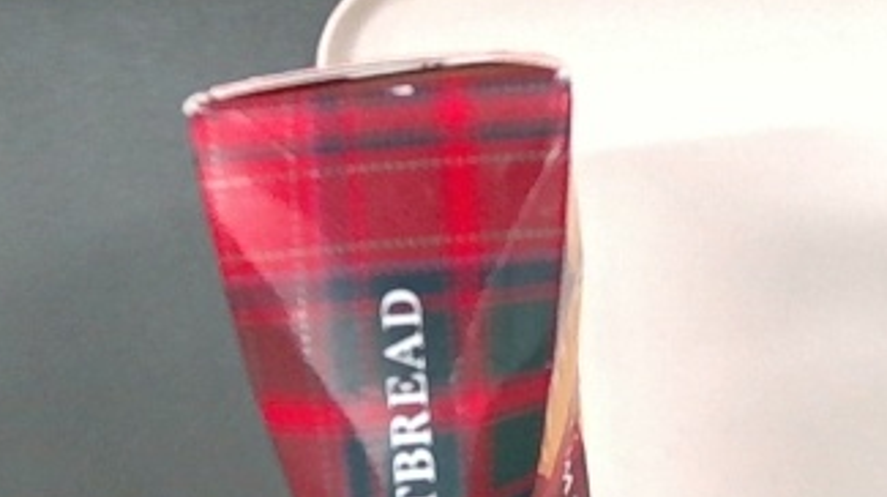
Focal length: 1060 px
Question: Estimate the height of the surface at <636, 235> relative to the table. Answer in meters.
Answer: 0.000

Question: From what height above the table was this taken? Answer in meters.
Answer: 0.371

